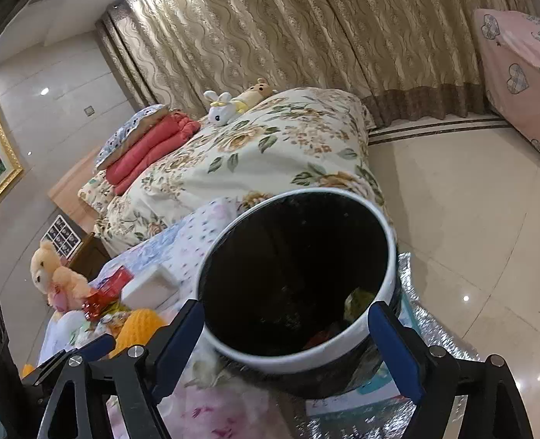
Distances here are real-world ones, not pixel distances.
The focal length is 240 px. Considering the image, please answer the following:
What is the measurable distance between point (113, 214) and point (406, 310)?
4.648 feet

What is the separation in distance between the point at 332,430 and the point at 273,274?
0.952 ft

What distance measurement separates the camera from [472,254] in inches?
22.21

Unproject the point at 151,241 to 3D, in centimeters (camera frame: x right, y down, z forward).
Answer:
(-27.1, 4.6, 49.2)

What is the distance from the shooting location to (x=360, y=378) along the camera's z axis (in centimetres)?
17.9

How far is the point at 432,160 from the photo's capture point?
3.285ft

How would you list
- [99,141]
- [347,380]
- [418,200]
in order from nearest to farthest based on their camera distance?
[347,380], [418,200], [99,141]

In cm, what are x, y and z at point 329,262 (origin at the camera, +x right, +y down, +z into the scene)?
(7.8, 5.7, 30.2)

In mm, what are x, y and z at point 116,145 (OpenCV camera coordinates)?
(-867, -429, 1098)

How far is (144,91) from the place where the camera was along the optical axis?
1.721 meters

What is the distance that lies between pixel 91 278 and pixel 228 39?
183.1cm

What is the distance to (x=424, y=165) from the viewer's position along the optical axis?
100.4 centimetres

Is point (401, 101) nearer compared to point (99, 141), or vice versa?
point (401, 101)

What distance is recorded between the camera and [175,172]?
0.870m

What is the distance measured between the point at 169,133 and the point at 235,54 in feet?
2.792

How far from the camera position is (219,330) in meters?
0.211

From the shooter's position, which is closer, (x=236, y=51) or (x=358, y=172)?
(x=358, y=172)

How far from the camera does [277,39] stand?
4.289 ft

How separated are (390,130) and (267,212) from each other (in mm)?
1524

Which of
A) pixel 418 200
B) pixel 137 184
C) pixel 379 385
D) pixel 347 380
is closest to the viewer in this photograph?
pixel 347 380

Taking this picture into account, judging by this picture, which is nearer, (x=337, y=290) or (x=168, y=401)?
(x=168, y=401)

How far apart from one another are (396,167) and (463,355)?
1.018 meters

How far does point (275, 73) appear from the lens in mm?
1450
